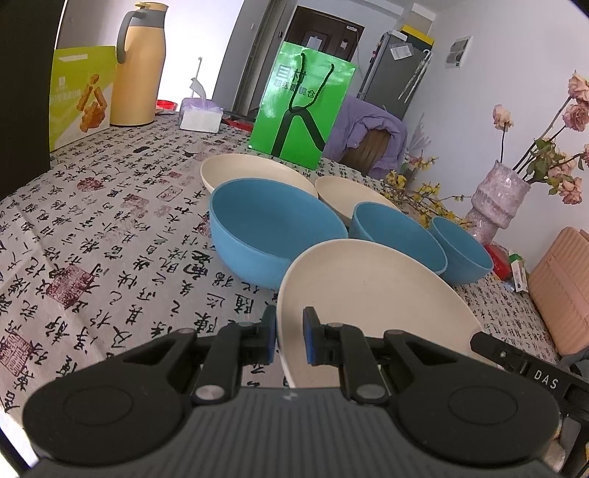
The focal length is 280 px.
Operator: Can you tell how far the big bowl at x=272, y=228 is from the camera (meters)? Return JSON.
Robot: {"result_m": 0.354}
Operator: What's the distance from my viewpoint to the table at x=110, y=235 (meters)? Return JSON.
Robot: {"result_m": 0.279}
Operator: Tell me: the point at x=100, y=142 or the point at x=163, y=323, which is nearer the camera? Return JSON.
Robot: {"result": "point at x=163, y=323"}
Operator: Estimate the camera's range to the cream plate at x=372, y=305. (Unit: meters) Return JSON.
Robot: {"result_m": 0.219}
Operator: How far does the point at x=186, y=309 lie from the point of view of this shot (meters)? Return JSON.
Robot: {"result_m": 0.247}
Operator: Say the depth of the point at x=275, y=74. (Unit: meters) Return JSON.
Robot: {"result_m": 0.547}
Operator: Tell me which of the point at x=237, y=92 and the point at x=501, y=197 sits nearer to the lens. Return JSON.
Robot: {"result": "point at x=501, y=197"}
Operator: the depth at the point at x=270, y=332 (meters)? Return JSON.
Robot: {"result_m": 0.102}
